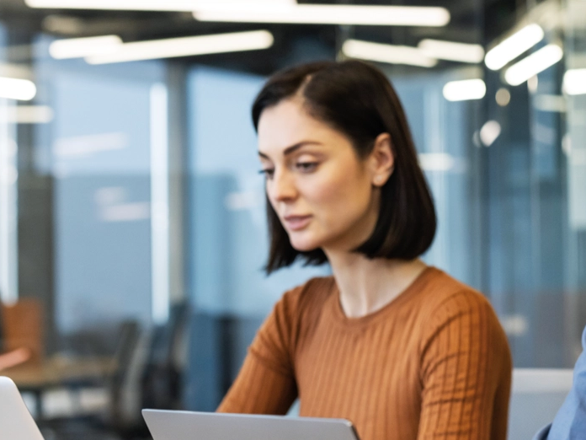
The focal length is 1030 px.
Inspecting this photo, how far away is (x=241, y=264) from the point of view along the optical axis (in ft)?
17.0

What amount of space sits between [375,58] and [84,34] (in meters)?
1.63

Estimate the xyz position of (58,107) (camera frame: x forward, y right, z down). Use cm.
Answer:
(540, -116, -56)

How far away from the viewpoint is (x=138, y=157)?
5337 millimetres

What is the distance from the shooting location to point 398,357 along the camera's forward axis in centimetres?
153

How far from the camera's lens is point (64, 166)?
541 centimetres

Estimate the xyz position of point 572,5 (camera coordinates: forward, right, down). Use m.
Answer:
(3.14, 0.87, -0.67)

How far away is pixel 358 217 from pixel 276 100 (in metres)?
0.23

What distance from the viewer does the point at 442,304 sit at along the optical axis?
150cm

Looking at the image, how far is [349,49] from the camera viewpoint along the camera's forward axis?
4.69 metres

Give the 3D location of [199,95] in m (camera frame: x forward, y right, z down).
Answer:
(5.29, -0.46, -0.62)

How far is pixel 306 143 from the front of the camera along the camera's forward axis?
1597 millimetres

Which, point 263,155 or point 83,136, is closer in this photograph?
point 263,155

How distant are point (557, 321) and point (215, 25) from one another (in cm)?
259

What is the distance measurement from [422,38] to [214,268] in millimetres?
1598

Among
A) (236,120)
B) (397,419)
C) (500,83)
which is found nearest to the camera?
(397,419)

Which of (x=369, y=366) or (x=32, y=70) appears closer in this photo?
(x=369, y=366)

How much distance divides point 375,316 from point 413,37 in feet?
10.1

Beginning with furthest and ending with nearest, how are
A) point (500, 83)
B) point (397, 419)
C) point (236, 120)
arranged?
point (236, 120) → point (500, 83) → point (397, 419)

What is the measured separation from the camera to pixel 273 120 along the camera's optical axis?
165 centimetres

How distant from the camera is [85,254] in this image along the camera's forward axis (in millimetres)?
5428

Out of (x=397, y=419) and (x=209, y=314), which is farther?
(x=209, y=314)

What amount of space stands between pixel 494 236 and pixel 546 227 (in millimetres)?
464
